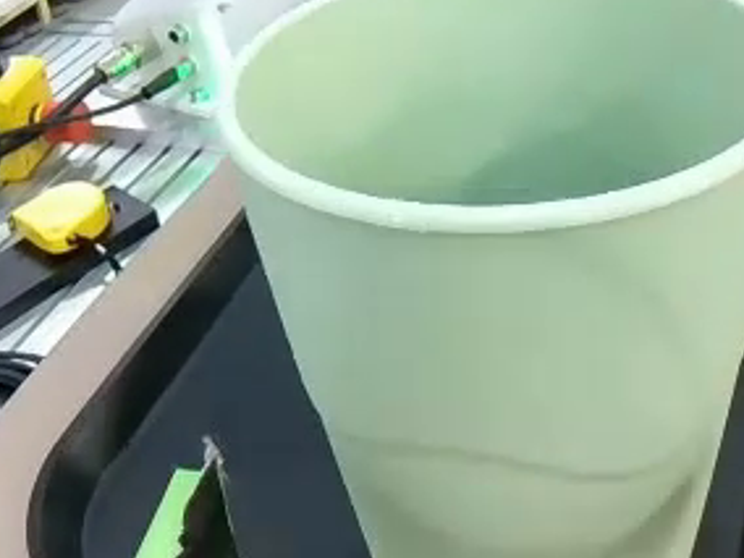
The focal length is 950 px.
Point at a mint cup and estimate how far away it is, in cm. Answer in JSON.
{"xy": [509, 163], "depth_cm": 19.1}
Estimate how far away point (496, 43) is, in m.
0.177
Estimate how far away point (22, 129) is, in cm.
68.8
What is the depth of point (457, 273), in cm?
10.8
